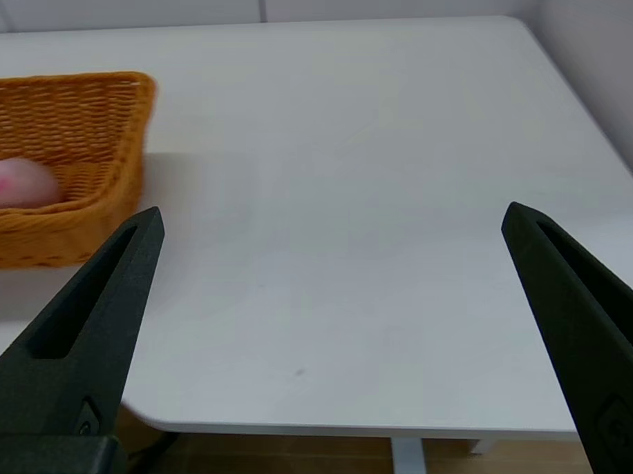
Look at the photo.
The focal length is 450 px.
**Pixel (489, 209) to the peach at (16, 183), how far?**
387 millimetres

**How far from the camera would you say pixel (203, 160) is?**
430 millimetres

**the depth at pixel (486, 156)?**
427 millimetres

